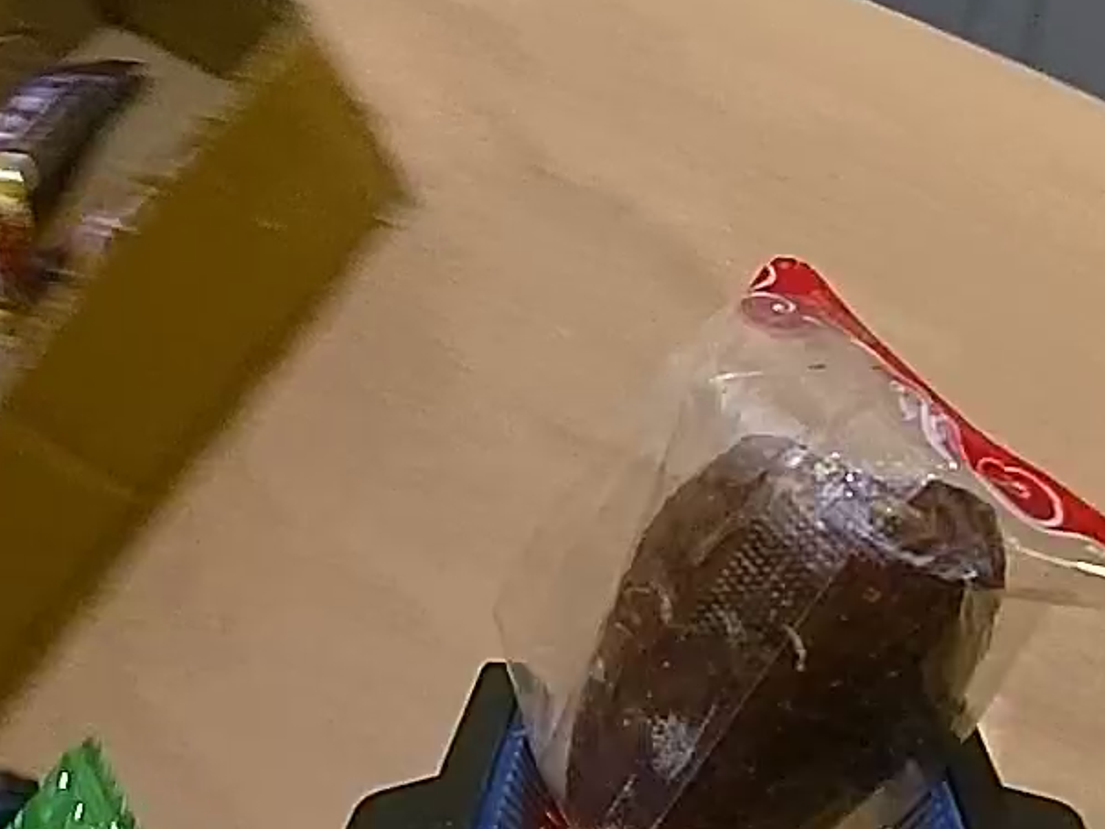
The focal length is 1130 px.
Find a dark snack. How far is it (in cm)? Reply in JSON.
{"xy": [793, 634], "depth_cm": 8.3}
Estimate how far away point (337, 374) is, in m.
0.236
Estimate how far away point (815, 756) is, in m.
0.085
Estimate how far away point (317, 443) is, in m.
0.229
